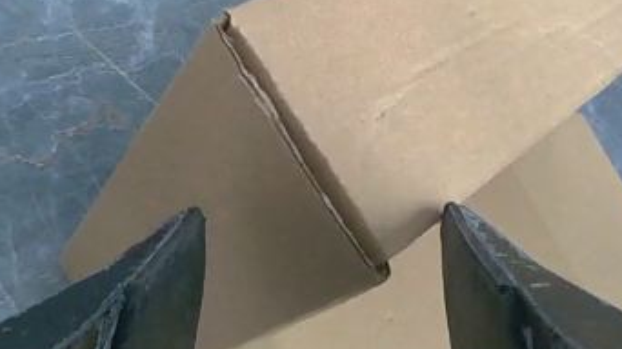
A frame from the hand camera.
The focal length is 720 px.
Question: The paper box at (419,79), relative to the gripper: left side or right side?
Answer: right

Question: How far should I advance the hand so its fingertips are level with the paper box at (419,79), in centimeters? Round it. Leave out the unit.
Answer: 3

